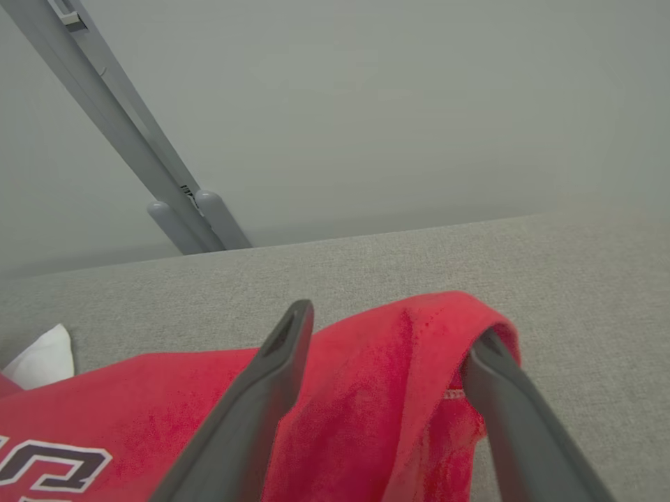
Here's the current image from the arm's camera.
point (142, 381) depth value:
18.9 centimeters
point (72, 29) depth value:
37.9 centimeters
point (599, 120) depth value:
39.7 centimeters
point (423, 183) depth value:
50.5 centimeters
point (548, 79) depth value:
36.7 centimeters
